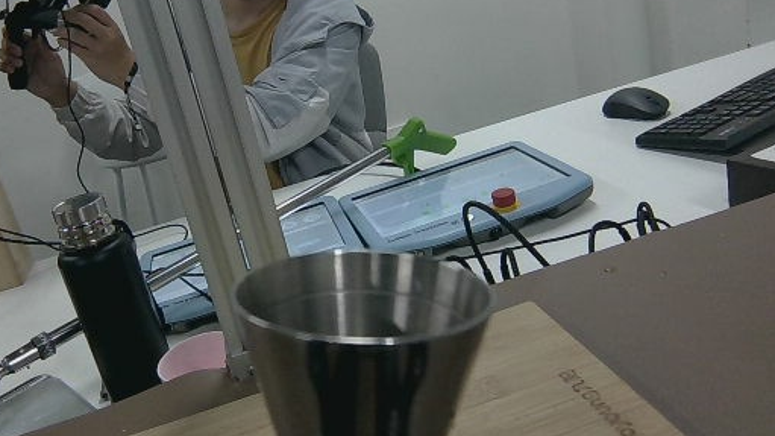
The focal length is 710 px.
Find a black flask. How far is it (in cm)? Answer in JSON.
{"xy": [106, 293], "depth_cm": 65.1}
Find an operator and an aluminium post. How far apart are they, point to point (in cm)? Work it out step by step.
Operator: pixel (260, 37), depth ≈ 130.7 cm
Aluminium post: pixel (184, 66), depth ≈ 45.8 cm
Offset across the image ≈ 18.5 cm
Depth offset = 130.7 - 45.8 = 84.9 cm
Distance = √(offset across the image² + depth offset²) = √(18.5² + 84.9²) = 86.9 cm
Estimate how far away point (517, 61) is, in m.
2.62
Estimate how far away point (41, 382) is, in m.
0.74
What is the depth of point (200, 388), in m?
0.53
